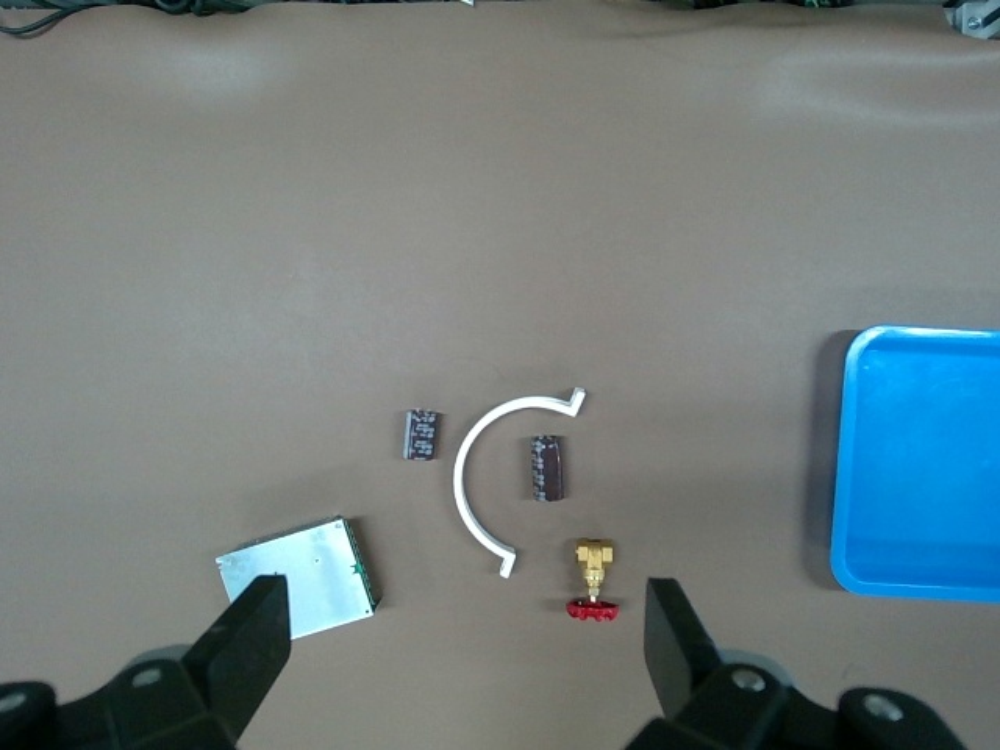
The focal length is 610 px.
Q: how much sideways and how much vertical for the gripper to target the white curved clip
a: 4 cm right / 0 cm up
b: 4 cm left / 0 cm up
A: a
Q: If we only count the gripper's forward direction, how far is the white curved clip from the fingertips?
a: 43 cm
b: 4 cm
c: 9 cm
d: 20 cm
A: a
